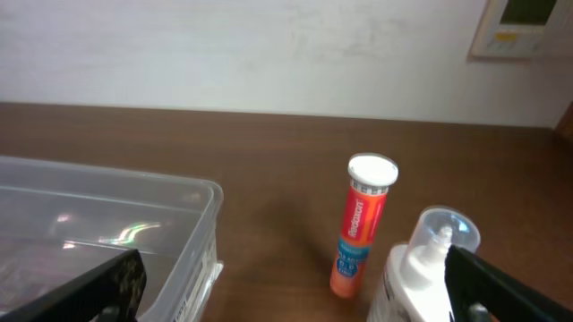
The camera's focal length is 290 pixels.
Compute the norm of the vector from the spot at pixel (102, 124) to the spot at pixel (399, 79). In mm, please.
roughly 584 mm
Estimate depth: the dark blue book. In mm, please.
I can't answer that: there isn't a dark blue book in the photo.
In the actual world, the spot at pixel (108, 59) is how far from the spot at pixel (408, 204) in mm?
roughly 606 mm
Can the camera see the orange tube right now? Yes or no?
yes
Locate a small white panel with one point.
(524, 28)
